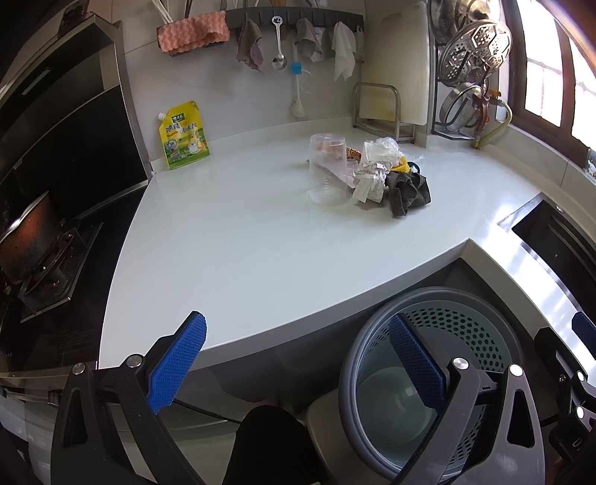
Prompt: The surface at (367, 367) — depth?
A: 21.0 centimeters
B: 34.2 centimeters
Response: B

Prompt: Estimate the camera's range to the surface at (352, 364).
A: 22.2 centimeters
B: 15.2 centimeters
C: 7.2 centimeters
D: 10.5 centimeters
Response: A

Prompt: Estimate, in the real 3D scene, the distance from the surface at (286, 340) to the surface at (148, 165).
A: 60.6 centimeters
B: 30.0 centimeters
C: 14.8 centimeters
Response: A

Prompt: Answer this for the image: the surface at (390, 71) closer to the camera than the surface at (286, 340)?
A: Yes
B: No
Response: B

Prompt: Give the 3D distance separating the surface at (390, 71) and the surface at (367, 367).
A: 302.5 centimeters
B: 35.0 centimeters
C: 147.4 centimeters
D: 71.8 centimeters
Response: D

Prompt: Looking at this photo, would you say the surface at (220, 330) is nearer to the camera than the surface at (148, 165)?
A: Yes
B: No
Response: A

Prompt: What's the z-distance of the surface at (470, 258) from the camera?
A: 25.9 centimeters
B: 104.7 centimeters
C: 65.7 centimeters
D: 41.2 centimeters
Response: A

